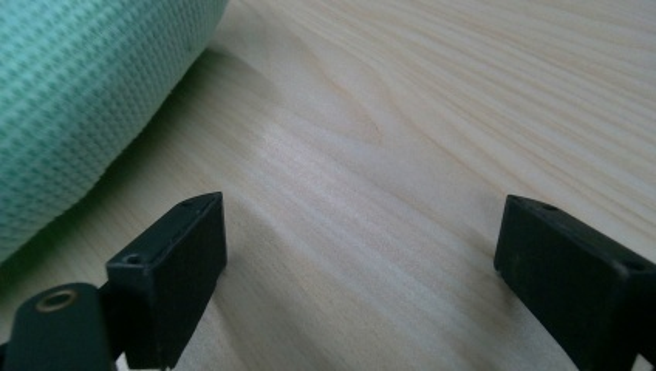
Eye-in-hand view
Operator: The green cloth located at <70, 93> is how far from the camera, in cm? Leave out the unit.
Robot: 8.5
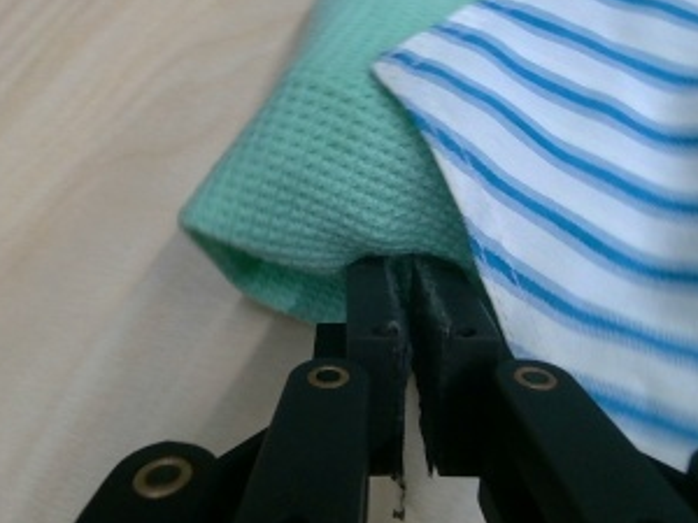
Operator: The striped cloth located at <652, 170> is how far from the camera, in cm? Leave out the unit.
Robot: 12.0
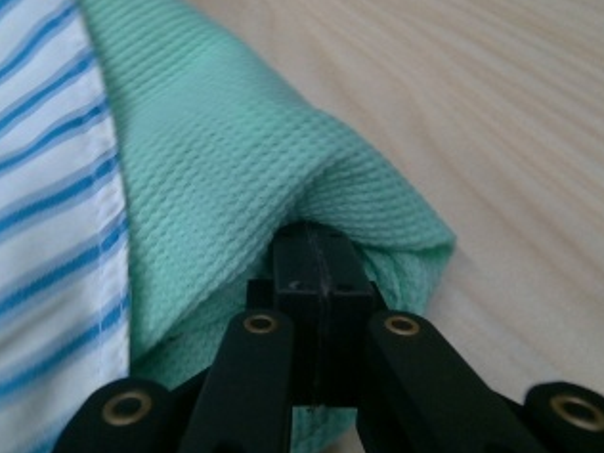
Operator: Pixel <364, 360> is how far from the camera, in cm? Leave out the unit.
Robot: 7.3
